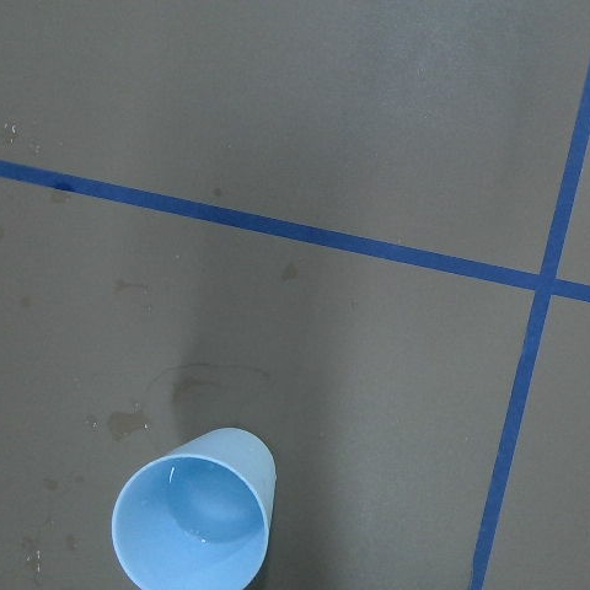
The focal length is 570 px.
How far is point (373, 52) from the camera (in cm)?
33.9
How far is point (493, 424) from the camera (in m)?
0.35
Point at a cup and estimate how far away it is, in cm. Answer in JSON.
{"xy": [192, 513], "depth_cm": 34.1}
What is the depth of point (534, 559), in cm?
35.7
